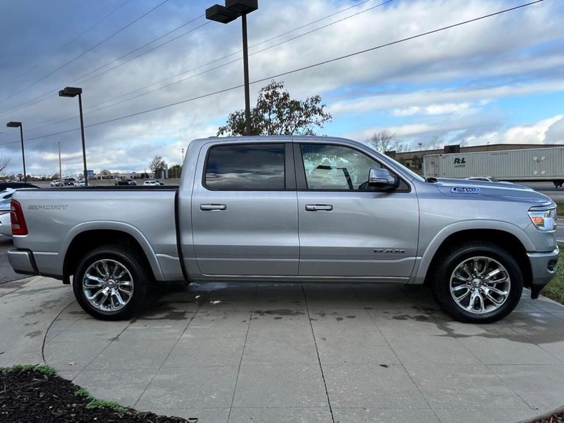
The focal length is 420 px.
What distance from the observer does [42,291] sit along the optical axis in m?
6.32

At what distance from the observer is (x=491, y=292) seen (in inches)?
179

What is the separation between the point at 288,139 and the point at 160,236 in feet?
5.86

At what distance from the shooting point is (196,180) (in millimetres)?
4711

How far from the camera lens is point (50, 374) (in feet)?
11.5

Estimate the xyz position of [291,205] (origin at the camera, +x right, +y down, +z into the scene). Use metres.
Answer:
(0.10, -0.07, 4.48)

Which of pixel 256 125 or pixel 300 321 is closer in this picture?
pixel 300 321

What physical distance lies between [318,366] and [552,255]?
8.99 ft

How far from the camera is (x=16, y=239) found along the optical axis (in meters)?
4.81

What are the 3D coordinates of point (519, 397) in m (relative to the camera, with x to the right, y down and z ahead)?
(1.76, 1.38, 3.12)

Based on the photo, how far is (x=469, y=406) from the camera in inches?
118

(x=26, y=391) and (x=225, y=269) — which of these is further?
(x=225, y=269)

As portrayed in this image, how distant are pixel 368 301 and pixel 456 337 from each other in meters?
1.39

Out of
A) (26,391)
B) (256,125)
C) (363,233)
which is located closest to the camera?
(26,391)

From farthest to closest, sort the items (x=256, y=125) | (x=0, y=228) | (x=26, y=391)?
(x=256, y=125)
(x=0, y=228)
(x=26, y=391)

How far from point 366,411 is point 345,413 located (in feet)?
0.50

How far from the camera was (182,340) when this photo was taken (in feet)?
13.9

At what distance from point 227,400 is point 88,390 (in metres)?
1.11

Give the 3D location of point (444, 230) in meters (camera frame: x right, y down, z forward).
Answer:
(1.69, 0.20, 4.39)

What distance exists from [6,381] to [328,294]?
147 inches

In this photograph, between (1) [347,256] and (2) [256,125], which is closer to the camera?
(1) [347,256]

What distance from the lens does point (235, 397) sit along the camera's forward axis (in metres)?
3.14

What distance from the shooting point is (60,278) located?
16.4 ft
